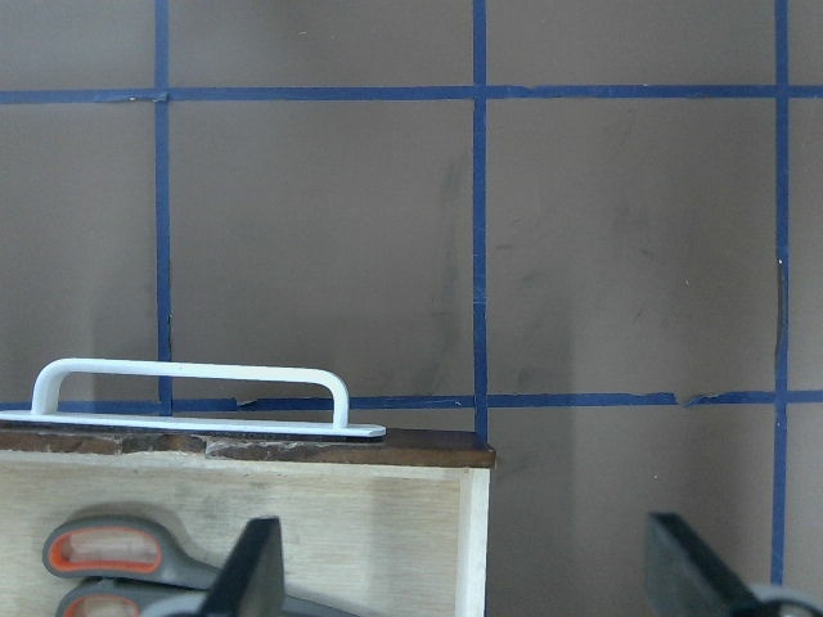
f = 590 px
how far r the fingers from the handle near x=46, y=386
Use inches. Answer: 10.5 in
